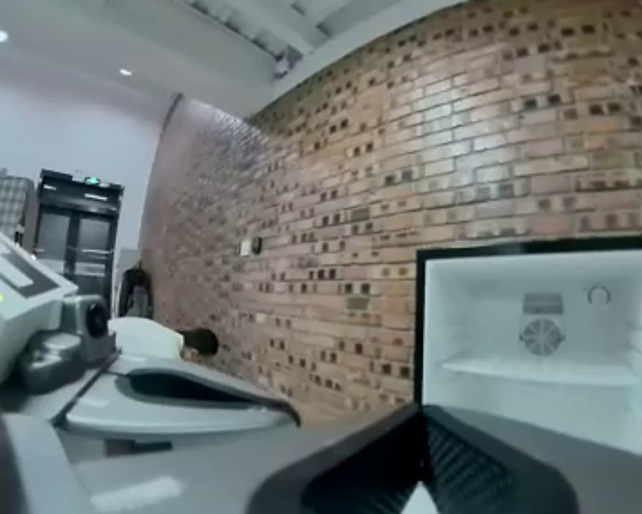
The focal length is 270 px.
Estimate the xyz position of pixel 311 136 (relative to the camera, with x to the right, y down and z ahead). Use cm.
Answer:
(-7.4, -66.8, 152.5)

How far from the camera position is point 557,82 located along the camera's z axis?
587mm

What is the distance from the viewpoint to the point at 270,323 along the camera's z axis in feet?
5.35

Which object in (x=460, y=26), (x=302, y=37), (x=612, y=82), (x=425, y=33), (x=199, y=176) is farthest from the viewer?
(x=199, y=176)

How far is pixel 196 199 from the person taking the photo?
2.99 metres

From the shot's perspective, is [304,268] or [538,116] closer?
[538,116]

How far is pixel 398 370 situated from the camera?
0.94m

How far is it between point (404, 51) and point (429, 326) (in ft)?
4.25

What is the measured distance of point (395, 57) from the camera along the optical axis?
3.761ft

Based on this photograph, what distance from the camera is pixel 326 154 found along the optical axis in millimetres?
1401

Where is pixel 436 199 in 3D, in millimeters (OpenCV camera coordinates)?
(395, -209, 894)

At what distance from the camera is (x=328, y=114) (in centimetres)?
144.5

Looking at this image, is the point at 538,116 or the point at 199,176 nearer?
the point at 538,116

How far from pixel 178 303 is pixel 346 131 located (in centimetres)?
281.9

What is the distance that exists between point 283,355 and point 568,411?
1.38 m

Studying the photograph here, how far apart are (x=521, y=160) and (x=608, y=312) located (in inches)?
21.40

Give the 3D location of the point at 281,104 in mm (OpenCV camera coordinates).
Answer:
(-325, -1058, 1881)

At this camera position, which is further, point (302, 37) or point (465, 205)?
point (302, 37)

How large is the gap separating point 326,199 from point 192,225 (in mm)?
2125

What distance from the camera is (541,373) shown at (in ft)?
1.08

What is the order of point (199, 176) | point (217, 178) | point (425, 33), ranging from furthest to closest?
point (199, 176) → point (217, 178) → point (425, 33)

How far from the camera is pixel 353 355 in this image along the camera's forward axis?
1120 mm

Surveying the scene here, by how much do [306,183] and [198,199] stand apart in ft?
6.24
